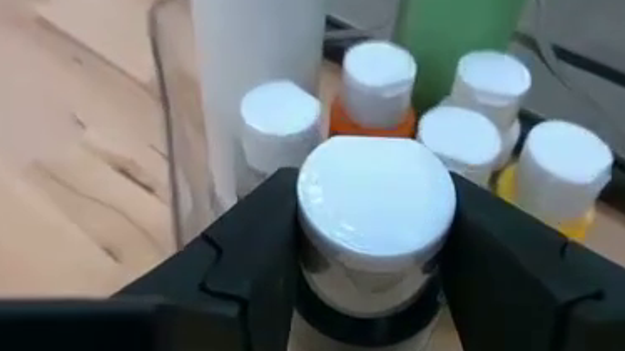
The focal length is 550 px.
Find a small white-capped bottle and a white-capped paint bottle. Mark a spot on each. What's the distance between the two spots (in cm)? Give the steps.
Small white-capped bottle: at (457, 131), depth ≈ 17.8 cm
White-capped paint bottle: at (278, 106), depth ≈ 17.9 cm
Difference across the image ≈ 5.9 cm
Depth difference = 17.9 - 17.8 = 0.1 cm
Distance = √(difference across the image² + depth difference²) = √(5.9² + 0.1²) = 5.9 cm
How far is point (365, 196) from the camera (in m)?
0.09
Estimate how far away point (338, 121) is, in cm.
21.1
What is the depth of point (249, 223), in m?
0.08
